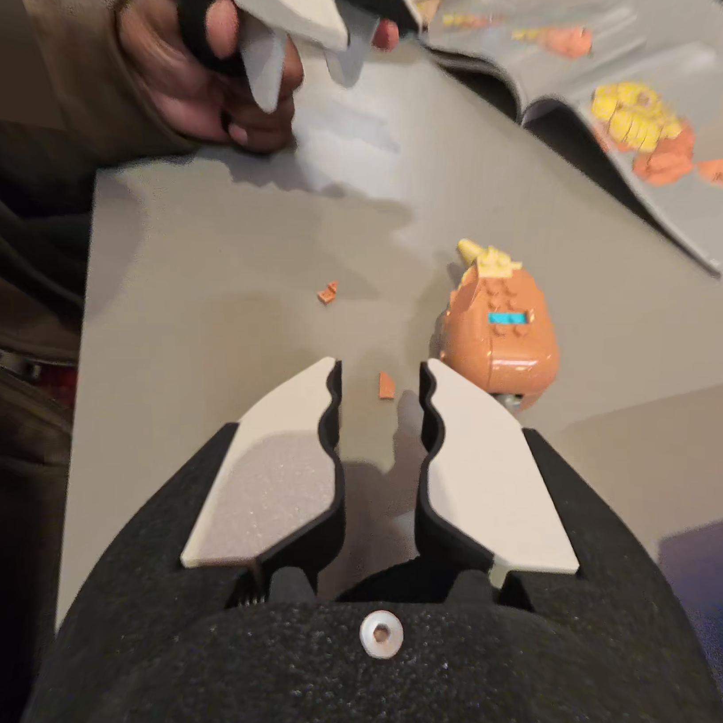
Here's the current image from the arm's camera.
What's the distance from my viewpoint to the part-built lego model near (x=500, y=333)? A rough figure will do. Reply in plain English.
14 cm.
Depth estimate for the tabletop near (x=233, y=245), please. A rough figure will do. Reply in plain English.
It's roughly 25 cm from the lens.
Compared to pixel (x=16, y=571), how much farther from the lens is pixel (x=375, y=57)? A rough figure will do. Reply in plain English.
Looks like 18 cm.
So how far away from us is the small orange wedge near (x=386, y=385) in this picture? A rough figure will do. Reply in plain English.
That's 19 cm.
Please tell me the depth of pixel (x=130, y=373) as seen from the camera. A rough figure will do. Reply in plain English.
Close to 21 cm.
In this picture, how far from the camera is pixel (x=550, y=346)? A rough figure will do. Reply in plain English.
Looks like 14 cm.
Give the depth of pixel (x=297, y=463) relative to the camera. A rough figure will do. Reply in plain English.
8 cm from the camera.
